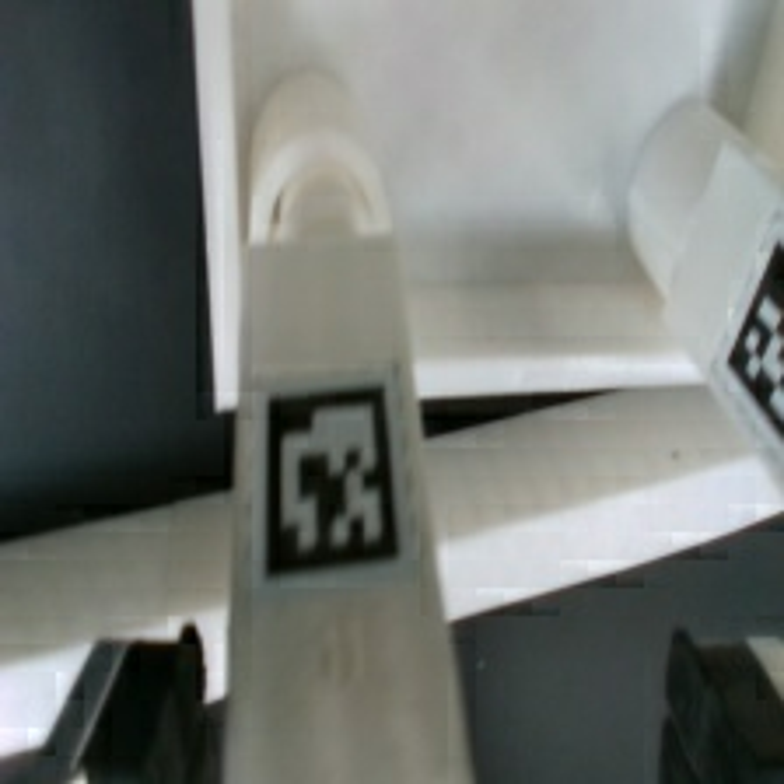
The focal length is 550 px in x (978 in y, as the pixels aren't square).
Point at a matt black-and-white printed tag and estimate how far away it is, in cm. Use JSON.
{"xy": [330, 477], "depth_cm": 8.8}
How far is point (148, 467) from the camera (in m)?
0.172
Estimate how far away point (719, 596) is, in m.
0.260
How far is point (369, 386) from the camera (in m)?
0.095
